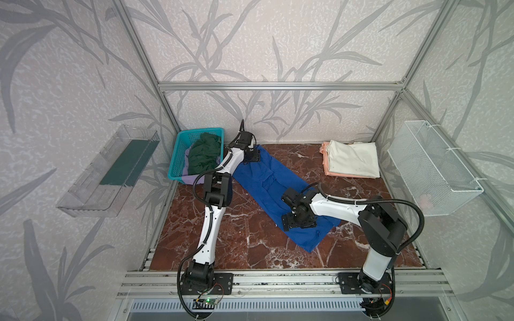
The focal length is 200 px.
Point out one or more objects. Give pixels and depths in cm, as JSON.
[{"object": "cream folded t shirt", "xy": [358, 159], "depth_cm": 109.9}]
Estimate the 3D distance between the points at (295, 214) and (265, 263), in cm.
23.8
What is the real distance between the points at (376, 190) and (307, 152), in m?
0.426
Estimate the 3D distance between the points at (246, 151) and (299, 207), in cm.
35.9
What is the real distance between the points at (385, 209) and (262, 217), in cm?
56.3
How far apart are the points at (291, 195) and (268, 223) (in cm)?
24.9
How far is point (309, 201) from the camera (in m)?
0.646
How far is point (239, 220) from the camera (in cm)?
92.2
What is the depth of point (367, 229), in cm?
48.0
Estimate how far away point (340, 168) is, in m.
1.065
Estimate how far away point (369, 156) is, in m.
1.111
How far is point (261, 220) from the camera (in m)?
0.921
